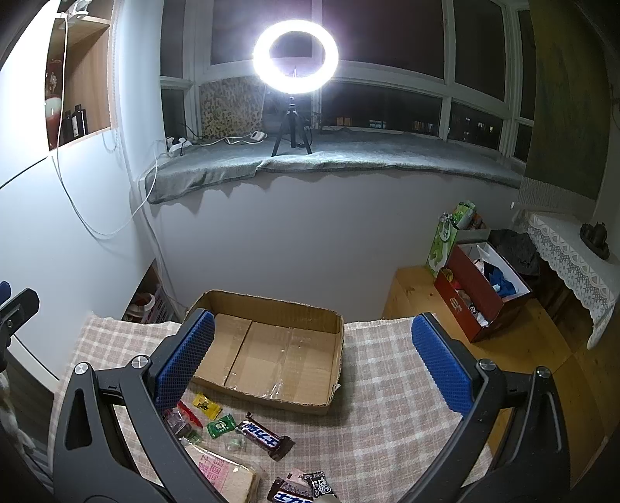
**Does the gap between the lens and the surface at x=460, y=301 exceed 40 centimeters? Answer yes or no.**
yes

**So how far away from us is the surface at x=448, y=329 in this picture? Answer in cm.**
I'd say 67.1 centimeters.

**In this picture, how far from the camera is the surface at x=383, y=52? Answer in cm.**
The camera is 105.4 centimeters from the surface at x=383, y=52.

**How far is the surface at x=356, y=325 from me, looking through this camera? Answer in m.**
The depth is 0.429 meters.

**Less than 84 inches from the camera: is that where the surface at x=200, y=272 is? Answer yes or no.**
yes

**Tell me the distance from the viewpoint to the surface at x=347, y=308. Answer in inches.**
Estimated at 40.9 inches.

